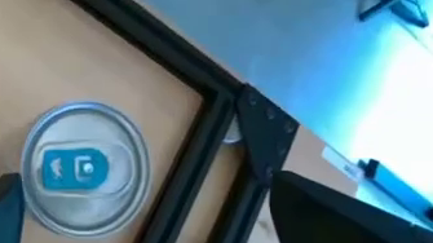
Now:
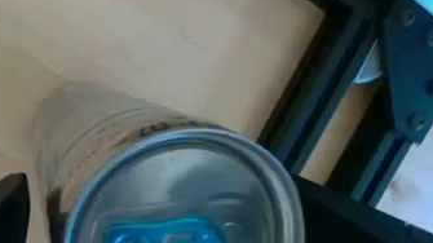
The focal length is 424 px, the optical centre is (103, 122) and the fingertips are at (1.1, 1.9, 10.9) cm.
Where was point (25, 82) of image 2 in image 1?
out of view
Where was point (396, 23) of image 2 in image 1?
[246, 103]
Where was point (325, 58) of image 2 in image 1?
[202, 127]
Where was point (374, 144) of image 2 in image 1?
[242, 189]
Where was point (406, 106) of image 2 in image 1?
[261, 159]
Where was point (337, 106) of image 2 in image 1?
[214, 159]
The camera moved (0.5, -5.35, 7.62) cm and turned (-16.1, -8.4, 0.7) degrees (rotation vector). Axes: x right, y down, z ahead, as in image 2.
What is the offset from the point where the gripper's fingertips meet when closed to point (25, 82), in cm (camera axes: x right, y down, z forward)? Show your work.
In image 1: out of view, so can't triangulate
Depth ≈ 20.5 cm
Right of the camera = (x − centre x) × depth / focal length = (25 − 103) × 20.5 / 424 = -3.8 cm
Down from the camera = (y − centre y) × depth / focal length = (82 − 122) × 20.5 / 424 = -1.9 cm
From the fingertips = (right, down, depth) − fingertips = (-3.8, -1.9, 20.5) − (1.1, 1.9, 10.9) = (-4.9, -3.8, 9.6) cm
Would the fingertips close on that exact spot? no
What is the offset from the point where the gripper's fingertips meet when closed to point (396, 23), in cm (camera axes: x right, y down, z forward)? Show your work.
In image 1: (246, 103)
Lens distortion: small
Without the rotation = (246, 103) rotated by (16.1, 8.4, -0.7) degrees = (329, -29)
Parallax in x = 329 − 396 = -67 px
Pixels from centre = 329 − 103 = 226 px
Depth = (focal length × move right − pixels from centre × move ahead) / parallax = (424 × 0.5 − 226 × 7.62) / (-67) = (212 − 1722.12) / (-67) = -1510.12 / (-67) = 22.5 cm
Right of the camera ≈ 15.7 cm
Down from the camera ≈ -5.3 cm
From the fingertips = (right, down, depth) − fingertips = (15.7, -5.3, 22.5) − (1.1, 1.9, 10.9) = (14.6, -7.2, 11.6) cm
Would the fingertips close on that exact spot? no
